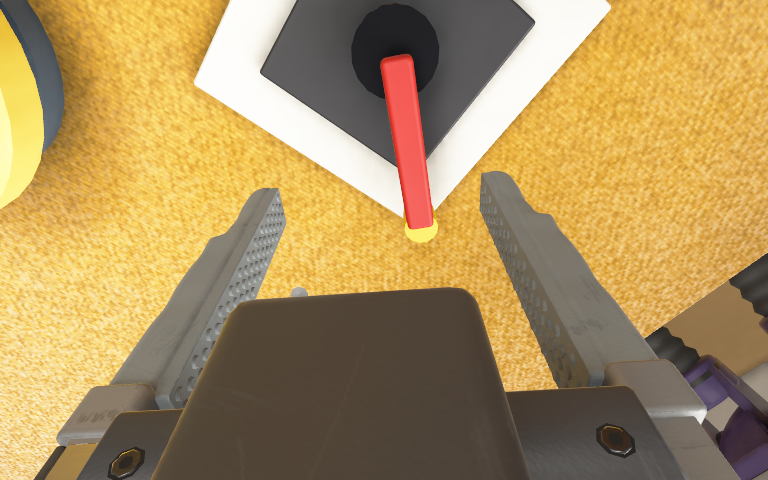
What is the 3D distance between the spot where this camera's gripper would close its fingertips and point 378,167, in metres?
0.104

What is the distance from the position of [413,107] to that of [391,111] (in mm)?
11

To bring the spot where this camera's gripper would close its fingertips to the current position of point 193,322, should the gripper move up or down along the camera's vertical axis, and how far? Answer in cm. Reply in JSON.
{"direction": "down", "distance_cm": 3.7}

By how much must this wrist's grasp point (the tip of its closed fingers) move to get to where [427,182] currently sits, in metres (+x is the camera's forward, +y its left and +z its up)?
(0.059, -0.026, 0.015)

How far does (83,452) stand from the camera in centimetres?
6.8

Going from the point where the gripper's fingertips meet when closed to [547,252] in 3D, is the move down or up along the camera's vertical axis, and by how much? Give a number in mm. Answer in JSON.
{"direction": "down", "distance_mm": 20}

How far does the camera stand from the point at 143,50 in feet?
0.779

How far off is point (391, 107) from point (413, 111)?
0.037ft

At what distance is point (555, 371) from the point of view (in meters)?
0.093

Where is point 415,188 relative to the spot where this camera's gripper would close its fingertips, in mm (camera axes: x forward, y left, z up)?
(59, -19, 12)

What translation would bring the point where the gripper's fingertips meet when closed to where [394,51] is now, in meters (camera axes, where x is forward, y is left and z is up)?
(0.034, -0.007, 0.076)

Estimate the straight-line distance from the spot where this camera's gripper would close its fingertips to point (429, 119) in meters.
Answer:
0.098

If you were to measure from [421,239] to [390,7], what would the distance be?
0.124 m

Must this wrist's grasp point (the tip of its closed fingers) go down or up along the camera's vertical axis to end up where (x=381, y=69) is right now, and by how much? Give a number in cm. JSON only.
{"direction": "up", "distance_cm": 6.5}

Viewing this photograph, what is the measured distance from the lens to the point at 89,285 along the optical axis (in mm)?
327

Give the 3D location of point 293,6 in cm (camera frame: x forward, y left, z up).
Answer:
(21.4, 4.7, 12.3)

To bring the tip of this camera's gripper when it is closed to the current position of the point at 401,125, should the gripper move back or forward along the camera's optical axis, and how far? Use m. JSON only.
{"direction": "forward", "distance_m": 0.041}

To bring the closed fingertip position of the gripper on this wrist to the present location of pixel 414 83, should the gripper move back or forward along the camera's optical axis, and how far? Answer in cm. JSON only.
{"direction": "forward", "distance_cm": 3.1}

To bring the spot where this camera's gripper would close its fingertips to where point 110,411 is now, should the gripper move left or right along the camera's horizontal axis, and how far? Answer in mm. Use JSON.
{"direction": "left", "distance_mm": 48}

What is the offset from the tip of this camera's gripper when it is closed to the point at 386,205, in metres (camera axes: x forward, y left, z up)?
(0.114, -0.003, 0.007)
